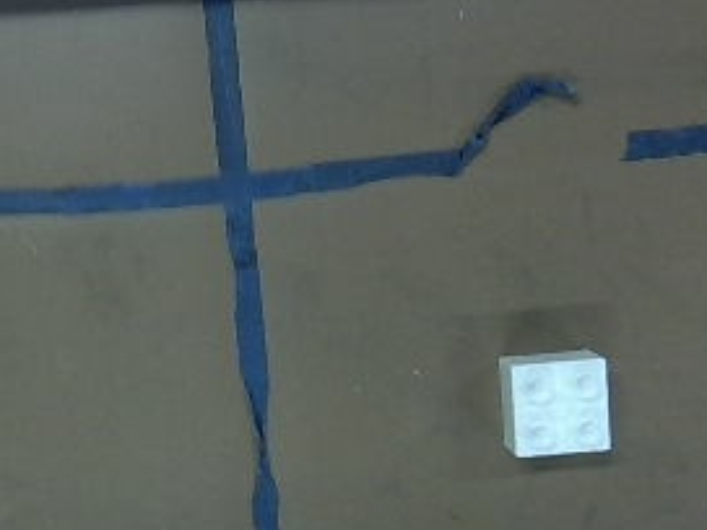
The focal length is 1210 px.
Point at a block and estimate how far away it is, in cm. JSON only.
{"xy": [552, 391], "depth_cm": 40.5}
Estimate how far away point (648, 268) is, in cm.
42.1
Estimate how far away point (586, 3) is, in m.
0.411
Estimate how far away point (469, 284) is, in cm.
42.3
